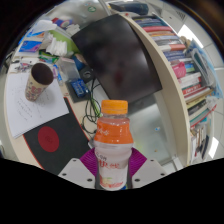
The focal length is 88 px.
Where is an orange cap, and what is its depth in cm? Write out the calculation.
Pixel: (115, 106)
Edges: (101, 107), (127, 107)
Size in the image = 127 - 101 = 26 px
Real size ~ 3.3 cm
Distance = focal length * real size / size in the image = 88 * 3.3 / 26 = 11.2 cm
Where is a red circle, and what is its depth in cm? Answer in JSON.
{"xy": [56, 139], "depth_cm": 24.6}
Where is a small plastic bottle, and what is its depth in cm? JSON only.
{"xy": [114, 145], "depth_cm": 9.5}
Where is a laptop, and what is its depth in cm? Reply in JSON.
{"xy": [118, 58], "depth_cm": 38.9}
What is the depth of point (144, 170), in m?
0.07
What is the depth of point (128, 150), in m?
0.10
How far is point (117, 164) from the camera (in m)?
0.10
